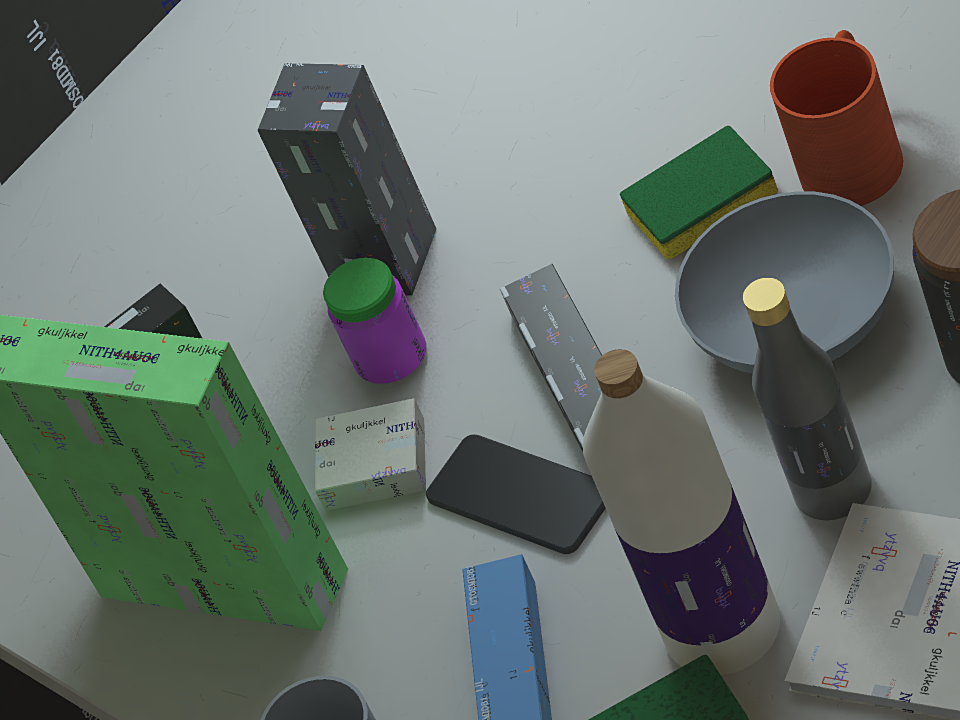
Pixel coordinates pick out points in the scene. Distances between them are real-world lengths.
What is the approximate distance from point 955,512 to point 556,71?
60.8cm

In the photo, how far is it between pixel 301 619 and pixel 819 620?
40.6 cm

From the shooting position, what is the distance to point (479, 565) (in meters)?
2.875

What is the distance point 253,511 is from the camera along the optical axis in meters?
2.814

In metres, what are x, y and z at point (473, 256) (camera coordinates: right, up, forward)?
(-0.005, 0.084, 3.128)

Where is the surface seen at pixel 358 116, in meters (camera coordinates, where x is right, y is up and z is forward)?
(-0.095, 0.190, 3.005)

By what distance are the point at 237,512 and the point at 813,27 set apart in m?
0.695

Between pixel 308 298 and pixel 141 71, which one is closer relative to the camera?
pixel 308 298

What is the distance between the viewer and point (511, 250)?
3.120 m

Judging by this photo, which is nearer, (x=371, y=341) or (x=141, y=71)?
(x=371, y=341)

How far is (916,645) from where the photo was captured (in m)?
2.749

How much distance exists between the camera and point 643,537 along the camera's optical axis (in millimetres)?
2676

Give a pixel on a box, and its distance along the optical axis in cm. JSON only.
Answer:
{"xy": [165, 472], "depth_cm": 281.3}

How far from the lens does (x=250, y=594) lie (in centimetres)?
292.0

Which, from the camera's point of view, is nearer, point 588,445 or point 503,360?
point 588,445

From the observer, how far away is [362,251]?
3088 millimetres

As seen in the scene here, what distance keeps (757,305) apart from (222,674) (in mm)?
531

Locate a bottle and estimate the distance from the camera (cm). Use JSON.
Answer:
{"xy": [804, 409], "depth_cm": 275.9}

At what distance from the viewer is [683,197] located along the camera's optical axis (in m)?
3.067
